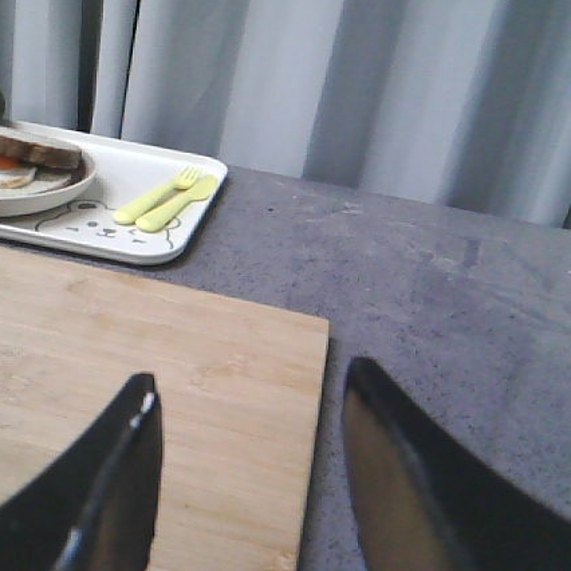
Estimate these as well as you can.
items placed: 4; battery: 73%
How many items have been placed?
4 items
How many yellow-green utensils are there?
There are two yellow-green utensils.
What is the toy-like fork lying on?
A white tray
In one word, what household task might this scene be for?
Serving
Is the wooden board near (23, 385) beyond where the jaws end up after a 0.4 metres advance along their pointing direction? Return a boolean.
false
